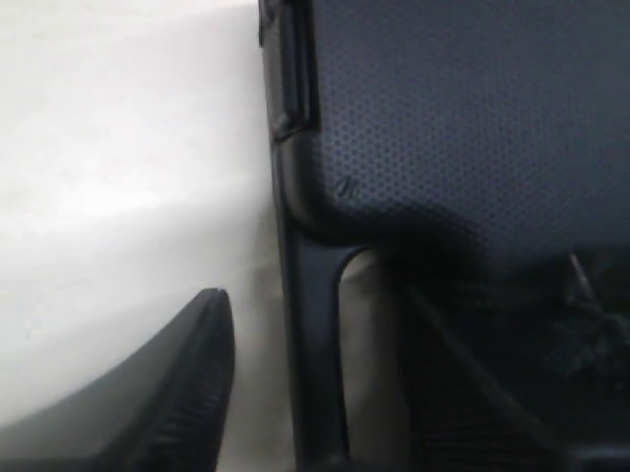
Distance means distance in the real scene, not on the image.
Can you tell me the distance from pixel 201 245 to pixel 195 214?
0.010 metres

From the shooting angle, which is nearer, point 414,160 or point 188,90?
point 414,160

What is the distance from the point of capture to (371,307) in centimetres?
15.7

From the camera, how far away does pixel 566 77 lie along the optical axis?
0.119m

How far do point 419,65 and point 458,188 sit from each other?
1.18 inches

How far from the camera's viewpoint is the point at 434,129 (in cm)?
11.2

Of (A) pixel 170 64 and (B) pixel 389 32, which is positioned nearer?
(B) pixel 389 32

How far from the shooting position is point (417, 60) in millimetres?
114

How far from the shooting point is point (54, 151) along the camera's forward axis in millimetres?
152

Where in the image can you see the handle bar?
(313,355)

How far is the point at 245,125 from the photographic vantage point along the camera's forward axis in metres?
0.164

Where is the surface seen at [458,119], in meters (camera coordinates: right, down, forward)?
(0.034, -0.022, 0.114)

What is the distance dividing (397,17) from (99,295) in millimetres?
118

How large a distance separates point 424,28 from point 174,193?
9.1 cm

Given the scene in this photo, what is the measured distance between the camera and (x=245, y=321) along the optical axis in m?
0.158

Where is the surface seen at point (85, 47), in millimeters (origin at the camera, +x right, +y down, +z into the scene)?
(-73, -53, 157)

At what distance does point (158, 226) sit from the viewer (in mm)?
156
